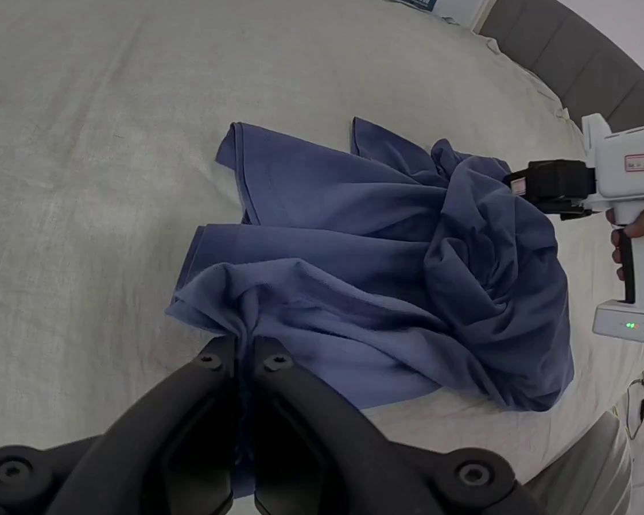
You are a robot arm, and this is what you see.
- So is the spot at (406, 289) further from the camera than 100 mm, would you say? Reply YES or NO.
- YES
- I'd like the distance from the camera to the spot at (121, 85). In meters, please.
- 0.23 m
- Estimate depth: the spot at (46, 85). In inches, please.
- 8 in
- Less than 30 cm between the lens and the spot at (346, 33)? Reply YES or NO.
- NO
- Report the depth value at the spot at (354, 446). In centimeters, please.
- 7 cm
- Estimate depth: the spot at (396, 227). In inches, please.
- 10 in
